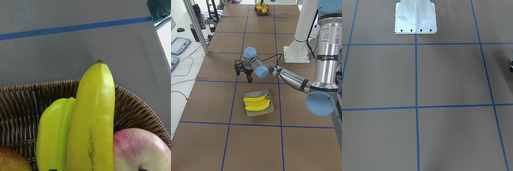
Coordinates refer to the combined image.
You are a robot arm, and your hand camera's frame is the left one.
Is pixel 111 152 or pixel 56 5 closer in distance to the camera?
pixel 111 152

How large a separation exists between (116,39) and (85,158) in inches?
8.41

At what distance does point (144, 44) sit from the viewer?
11.61 inches

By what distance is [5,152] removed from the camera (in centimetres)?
17.3

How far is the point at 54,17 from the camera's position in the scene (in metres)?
0.279

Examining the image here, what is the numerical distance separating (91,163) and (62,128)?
4.6 centimetres

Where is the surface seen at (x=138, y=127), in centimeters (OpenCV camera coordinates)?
(7.4, 5.8, 23.1)

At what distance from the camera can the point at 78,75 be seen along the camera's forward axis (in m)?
0.261

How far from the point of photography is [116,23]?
0.296 m

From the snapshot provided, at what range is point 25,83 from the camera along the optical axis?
0.245 meters

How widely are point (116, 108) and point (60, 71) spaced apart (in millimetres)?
104

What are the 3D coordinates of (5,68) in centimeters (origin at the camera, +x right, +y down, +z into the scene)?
(-12.1, -2.5, 24.5)

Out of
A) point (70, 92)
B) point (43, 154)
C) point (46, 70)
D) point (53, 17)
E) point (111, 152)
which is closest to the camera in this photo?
point (111, 152)

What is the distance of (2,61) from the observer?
247mm

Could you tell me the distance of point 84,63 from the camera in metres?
0.268

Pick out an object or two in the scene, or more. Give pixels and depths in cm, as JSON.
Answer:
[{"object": "greenish-yellow fruit", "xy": [53, 135], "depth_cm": 16.9}, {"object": "red-yellow apple", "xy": [143, 149], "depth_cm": 16.6}, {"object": "wicker basket", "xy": [4, 103], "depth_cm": 20.6}]

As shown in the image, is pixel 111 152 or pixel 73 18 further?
pixel 73 18

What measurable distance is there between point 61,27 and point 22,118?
0.523ft
